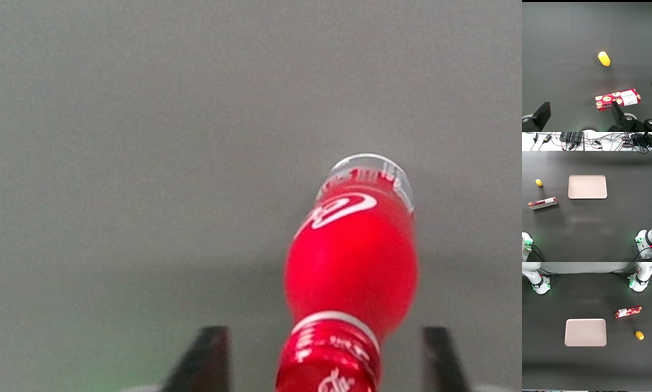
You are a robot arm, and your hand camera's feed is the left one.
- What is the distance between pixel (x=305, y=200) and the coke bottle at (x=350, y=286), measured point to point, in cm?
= 13.9
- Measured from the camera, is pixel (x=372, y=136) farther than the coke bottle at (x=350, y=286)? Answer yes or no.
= Yes
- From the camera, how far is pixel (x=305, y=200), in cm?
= 33.3
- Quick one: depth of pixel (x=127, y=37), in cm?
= 32.9
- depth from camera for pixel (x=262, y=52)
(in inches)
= 12.4
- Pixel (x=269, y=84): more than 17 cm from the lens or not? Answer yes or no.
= Yes
